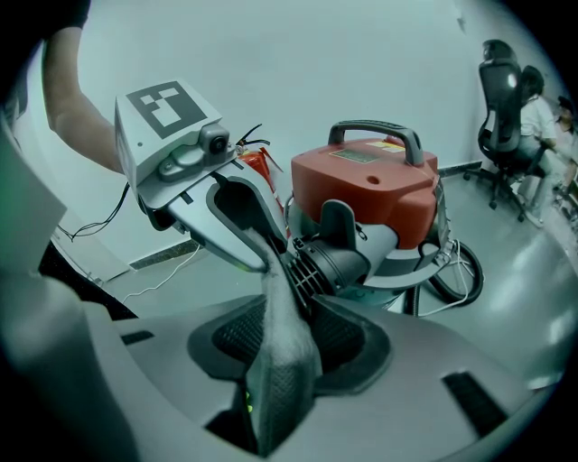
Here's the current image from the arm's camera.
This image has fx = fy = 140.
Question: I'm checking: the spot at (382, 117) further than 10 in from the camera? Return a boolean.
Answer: true

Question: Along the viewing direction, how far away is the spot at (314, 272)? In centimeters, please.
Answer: The depth is 11.1 cm.

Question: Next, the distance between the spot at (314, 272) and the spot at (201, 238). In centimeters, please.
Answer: roughly 9.6 cm

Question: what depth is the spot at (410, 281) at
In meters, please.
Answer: Around 0.132 m.

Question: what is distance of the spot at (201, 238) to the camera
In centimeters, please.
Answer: 9.7 cm, roughly.

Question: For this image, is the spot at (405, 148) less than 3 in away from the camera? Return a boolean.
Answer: false

